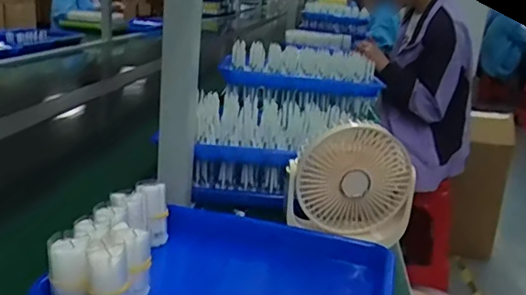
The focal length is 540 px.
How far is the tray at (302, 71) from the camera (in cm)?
107.7
